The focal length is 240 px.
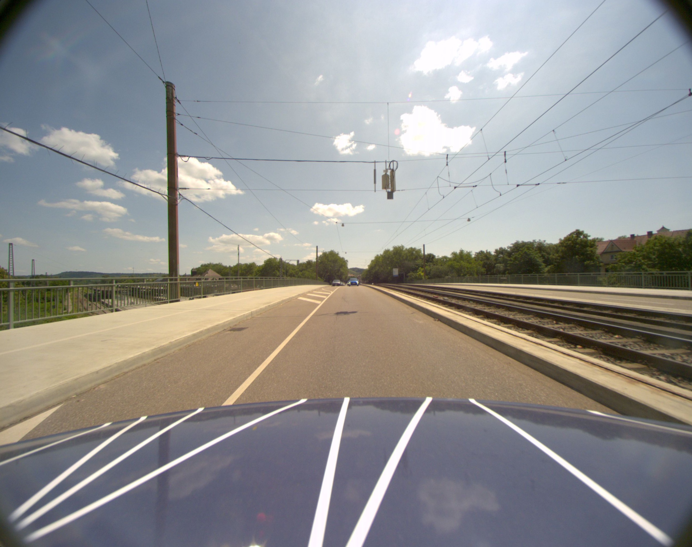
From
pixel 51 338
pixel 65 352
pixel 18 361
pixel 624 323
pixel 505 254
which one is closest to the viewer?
pixel 18 361

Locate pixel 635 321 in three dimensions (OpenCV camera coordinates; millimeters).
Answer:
(7232, 1149, 6107)

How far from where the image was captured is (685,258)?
30.4 metres

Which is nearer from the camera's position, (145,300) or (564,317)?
(564,317)

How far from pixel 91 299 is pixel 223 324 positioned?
4.54 metres

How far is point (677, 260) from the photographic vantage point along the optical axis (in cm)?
3109

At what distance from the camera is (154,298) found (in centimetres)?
1034

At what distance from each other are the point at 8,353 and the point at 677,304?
22.1 metres

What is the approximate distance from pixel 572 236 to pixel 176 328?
67.1 meters

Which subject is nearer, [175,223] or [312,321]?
[312,321]

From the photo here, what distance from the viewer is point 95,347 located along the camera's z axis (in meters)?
5.08

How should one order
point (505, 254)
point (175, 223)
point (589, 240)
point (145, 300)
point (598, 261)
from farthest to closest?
point (505, 254) → point (589, 240) → point (598, 261) → point (175, 223) → point (145, 300)

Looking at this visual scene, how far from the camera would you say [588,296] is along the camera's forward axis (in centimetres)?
1463

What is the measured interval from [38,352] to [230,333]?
12.0ft

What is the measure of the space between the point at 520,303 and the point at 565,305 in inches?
61.7

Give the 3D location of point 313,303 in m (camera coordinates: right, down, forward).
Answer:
(-2.04, 1.62, 14.73)

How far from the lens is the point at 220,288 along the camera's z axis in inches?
619

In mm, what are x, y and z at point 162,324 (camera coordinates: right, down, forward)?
(-5558, 1451, 7291)

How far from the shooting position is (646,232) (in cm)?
5028

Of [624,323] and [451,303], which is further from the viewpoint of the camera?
[451,303]

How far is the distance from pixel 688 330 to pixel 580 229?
5984cm

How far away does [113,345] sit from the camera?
17.3 feet

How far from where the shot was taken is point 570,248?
49.3 meters
